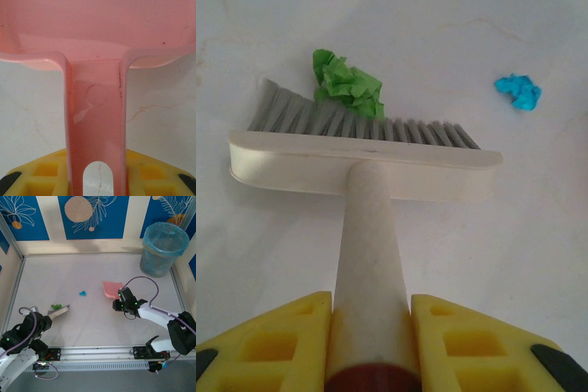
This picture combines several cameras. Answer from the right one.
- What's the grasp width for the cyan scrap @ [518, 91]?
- Roughly 28 millimeters.
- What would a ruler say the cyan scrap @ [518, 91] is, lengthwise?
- I'd put the cyan scrap @ [518, 91] at 43 millimeters.
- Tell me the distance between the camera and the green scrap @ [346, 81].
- Roughly 240 millimeters.
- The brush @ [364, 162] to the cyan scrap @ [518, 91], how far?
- 239 millimeters or so.
